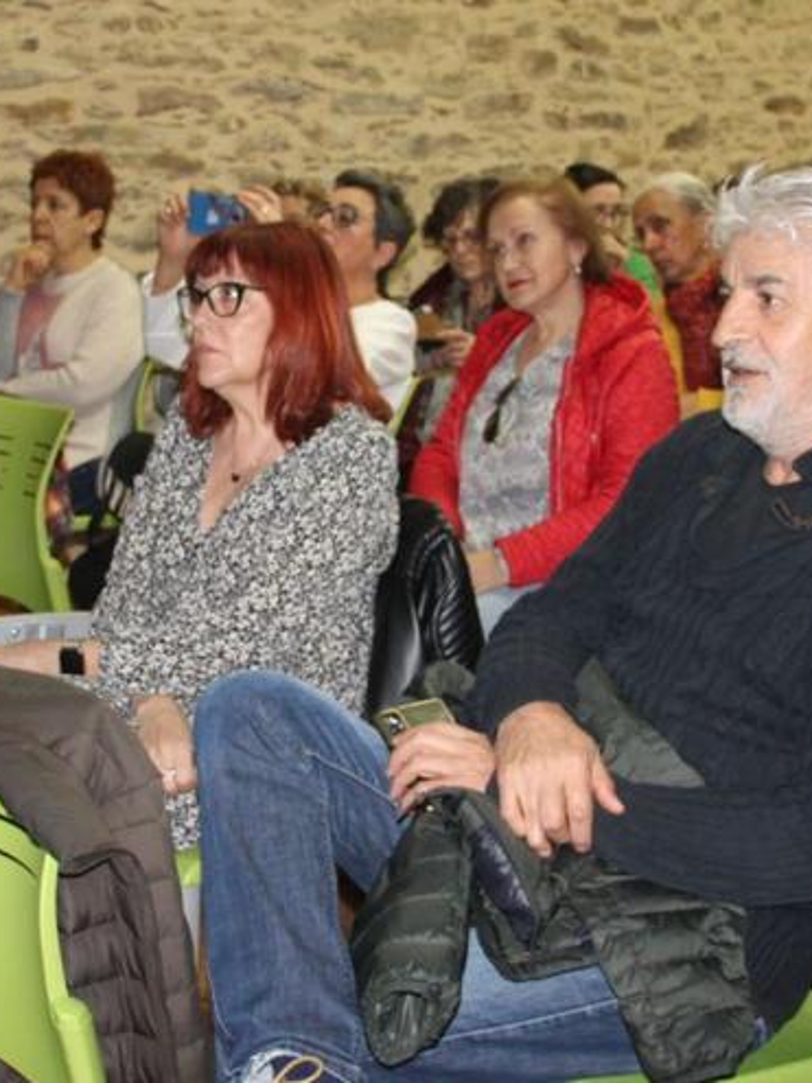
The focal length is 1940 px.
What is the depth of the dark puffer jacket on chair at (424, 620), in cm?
267.0
